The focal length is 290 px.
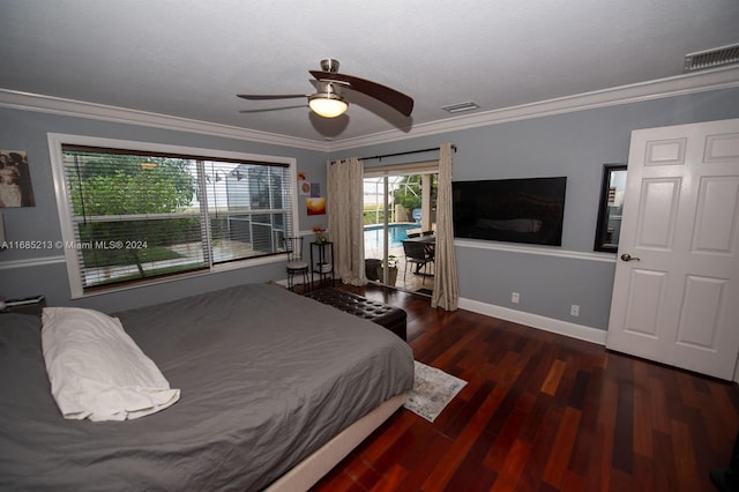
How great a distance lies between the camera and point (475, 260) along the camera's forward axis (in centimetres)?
380

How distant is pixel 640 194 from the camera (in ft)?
8.55

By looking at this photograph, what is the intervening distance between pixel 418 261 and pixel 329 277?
167 centimetres

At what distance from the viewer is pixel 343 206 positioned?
16.4 ft

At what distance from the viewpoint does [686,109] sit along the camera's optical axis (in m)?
2.46

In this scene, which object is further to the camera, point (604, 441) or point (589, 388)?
point (589, 388)

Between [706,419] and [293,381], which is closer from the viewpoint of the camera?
[293,381]

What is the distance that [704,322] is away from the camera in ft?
7.97

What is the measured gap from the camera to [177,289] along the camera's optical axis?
3.65 metres

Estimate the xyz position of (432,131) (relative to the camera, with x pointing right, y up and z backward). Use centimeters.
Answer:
(85, 156, -391)

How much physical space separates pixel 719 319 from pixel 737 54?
1991 mm

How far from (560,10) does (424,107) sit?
5.66 ft

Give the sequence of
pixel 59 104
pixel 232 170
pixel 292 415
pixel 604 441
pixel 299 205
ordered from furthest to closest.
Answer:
pixel 299 205 → pixel 232 170 → pixel 59 104 → pixel 604 441 → pixel 292 415

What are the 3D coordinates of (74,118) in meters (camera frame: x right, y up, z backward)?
(-2.92, 1.26, -2.86)

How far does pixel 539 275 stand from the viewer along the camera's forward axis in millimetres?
3328

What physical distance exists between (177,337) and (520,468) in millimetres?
2271

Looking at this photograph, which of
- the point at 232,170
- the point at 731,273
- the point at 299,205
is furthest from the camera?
the point at 299,205

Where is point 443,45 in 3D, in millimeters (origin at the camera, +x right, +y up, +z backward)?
(485, 1304, -1880)

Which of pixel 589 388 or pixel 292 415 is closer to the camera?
pixel 292 415

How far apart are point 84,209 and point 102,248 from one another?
17.2 inches

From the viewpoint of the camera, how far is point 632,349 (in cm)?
276

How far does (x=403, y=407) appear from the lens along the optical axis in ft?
7.09

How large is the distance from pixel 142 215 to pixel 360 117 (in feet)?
9.18
